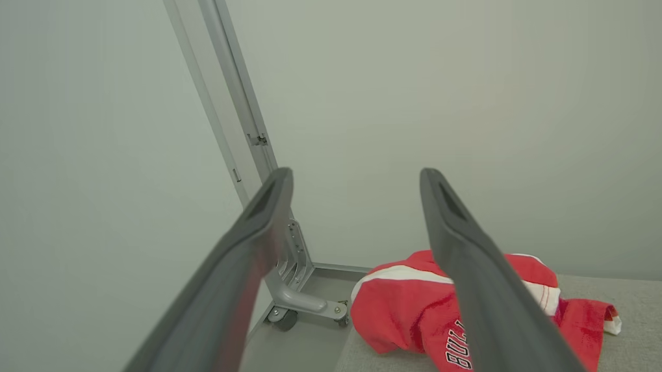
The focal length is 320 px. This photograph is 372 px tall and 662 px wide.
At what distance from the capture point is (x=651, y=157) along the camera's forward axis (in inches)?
19.28

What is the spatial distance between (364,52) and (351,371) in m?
0.502

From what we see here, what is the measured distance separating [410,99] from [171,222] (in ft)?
1.551

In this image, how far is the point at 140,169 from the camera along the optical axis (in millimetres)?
488

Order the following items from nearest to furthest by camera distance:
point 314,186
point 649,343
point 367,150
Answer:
point 649,343
point 367,150
point 314,186

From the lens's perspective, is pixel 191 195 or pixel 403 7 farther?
pixel 191 195

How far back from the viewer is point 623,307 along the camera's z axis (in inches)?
12.35

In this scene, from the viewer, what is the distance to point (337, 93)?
62.9cm

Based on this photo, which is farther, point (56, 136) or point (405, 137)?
point (405, 137)

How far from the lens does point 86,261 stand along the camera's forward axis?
420mm

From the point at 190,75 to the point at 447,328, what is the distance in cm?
56.5

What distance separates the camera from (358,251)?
81.3cm

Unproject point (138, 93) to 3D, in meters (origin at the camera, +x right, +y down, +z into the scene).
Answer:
(-0.293, -0.141, 0.482)

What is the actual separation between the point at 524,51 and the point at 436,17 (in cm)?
15.6

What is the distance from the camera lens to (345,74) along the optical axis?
0.604m

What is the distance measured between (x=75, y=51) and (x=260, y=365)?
2.134ft

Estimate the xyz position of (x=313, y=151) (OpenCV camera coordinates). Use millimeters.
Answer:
(-38, -78, 716)

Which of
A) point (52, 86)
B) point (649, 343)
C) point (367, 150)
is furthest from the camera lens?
point (367, 150)

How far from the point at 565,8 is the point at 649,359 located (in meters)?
0.468

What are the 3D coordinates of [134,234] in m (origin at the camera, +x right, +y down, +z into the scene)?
(-0.287, 0.071, 0.478)

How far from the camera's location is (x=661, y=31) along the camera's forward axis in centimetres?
40.8

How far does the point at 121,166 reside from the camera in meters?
0.460

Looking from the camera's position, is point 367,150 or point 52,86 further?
point 367,150
